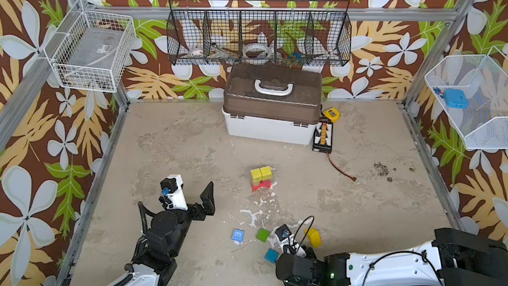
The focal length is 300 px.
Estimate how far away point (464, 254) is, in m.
0.491
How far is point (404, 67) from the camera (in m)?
1.135
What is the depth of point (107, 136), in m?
1.144
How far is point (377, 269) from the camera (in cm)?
53.1
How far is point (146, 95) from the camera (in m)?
1.257
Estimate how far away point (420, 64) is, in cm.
113.0
